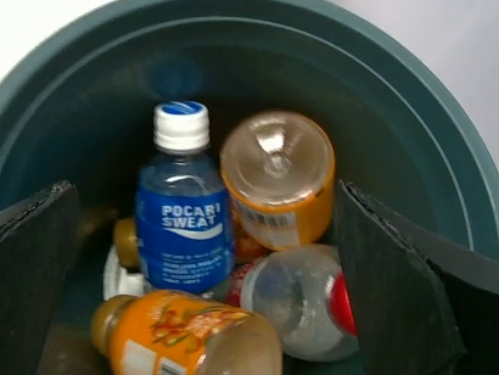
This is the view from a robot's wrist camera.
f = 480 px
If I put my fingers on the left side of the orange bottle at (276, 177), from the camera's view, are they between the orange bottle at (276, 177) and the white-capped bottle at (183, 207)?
yes
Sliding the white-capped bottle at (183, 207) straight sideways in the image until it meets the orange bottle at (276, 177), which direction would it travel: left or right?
right
